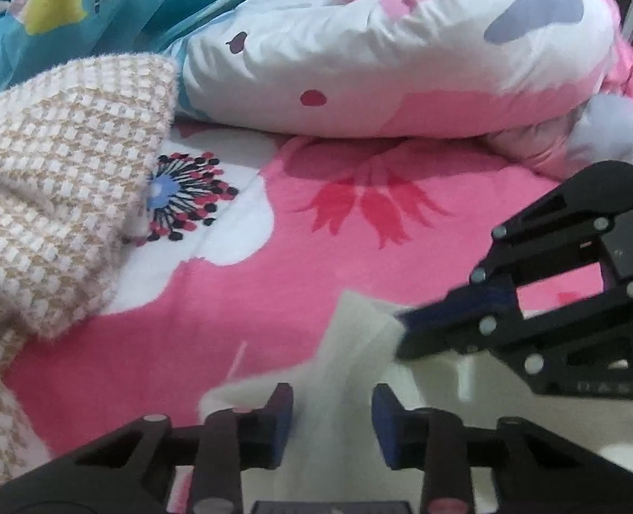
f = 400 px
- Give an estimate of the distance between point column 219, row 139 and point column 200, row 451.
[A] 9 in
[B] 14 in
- B
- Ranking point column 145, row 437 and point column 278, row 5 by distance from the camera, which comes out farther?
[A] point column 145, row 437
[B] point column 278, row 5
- B
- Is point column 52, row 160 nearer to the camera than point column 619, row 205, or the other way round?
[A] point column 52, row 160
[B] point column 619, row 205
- B
